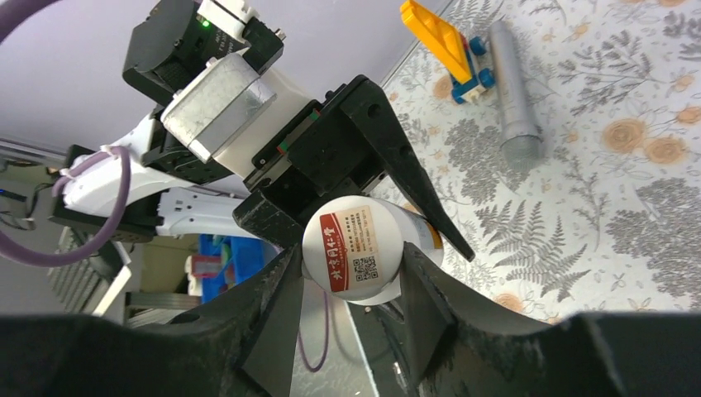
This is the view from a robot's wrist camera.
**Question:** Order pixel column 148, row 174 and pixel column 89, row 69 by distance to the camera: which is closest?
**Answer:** pixel column 148, row 174

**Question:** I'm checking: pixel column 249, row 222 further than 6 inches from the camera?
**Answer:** yes

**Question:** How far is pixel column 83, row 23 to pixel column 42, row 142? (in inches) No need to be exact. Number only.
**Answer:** 11

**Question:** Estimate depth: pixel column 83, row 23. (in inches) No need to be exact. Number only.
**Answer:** 22

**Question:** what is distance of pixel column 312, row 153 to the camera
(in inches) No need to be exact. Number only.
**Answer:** 8

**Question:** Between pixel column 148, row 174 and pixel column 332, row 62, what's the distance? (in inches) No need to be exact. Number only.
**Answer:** 20

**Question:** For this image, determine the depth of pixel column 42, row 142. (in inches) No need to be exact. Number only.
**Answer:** 27

